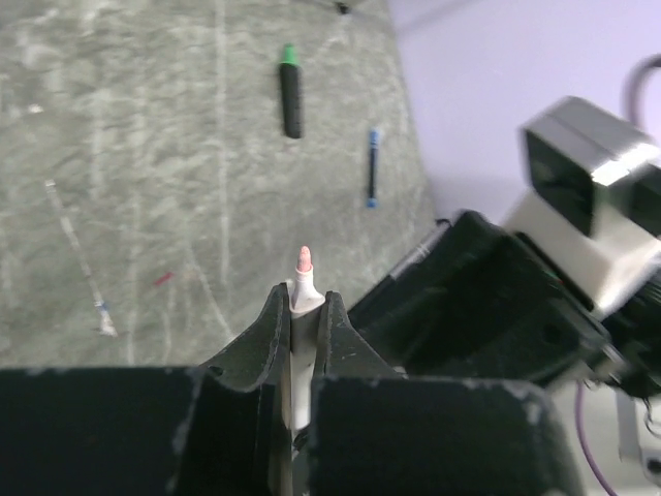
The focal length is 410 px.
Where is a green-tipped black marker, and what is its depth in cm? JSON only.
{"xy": [290, 71], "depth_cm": 41.6}
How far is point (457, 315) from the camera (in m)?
0.194
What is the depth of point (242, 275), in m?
0.357
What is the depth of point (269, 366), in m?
0.079
